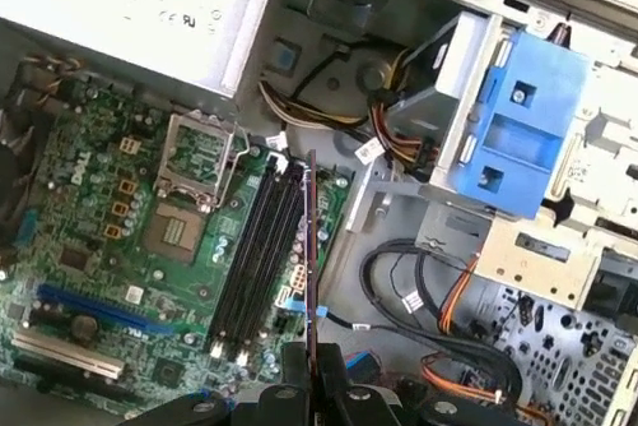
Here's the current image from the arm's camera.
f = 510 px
Guess the length of the blue drive bracket at (527, 101). Answer in cm.
8.1 cm.
Teleop here, how wide is the blue drive bracket at (527, 101) so I can set the jaws, in cm?
4.5 cm.
Checking: how far is the blue drive bracket at (527, 101) from my camera right now, in cm?
24.2 cm.
